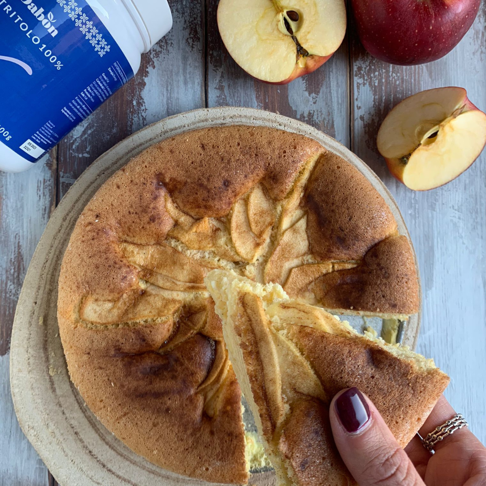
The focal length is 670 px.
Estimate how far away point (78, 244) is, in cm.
40.2
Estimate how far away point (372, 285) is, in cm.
40.9
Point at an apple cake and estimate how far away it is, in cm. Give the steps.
Location: (172, 257)
Opposite edges: (84, 400), (342, 159)
Span in the image = sqrt((342 - 84)^2 + (400 - 159)^2) = 353 px
Physical span: about 21.5 cm
Distance from the camera = focal length * physical span / span in the image = 670 * 21.5 / 353 = 40.8 cm
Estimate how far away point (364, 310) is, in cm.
41.1
